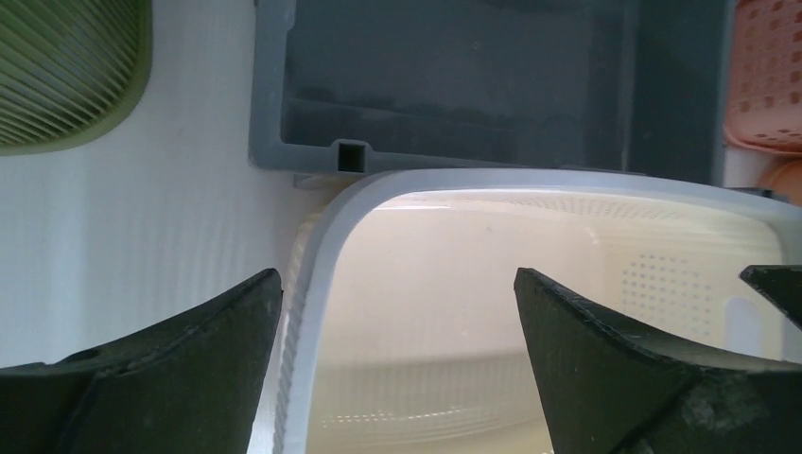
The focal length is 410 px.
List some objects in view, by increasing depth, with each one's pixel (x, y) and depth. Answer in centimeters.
green plastic basket: [71, 71]; 22.5 cm
dark gray plastic bin: [349, 87]; 34.4 cm
cream plastic basket: [402, 333]; 37.8 cm
orange plastic object: [764, 106]; 47.7 cm

